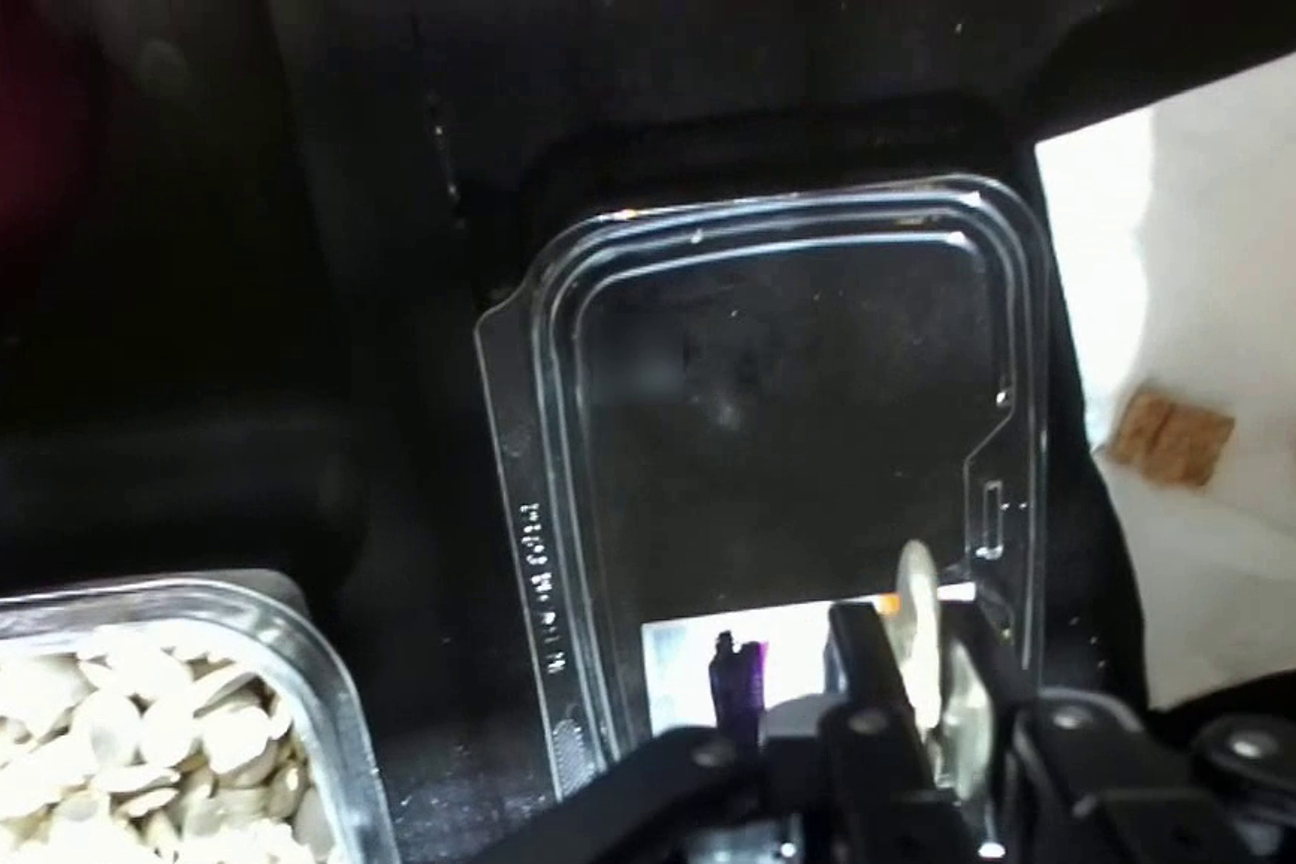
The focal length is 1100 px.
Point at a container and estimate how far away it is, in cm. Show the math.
Position in the image: (766, 356)
Endpoints: (508, 517), (1044, 421)
Apparent size = sqrt((1044 - 508)^2 + (517 - 421)^2) = 545 px
Physical size ≈ 14.0 cm
Depth = focal length * physical size / apparent size = 1100 * 14.0 / 545 = 28.3 cm
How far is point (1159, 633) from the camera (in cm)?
31.5
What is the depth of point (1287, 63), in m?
0.26
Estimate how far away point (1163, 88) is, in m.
0.26
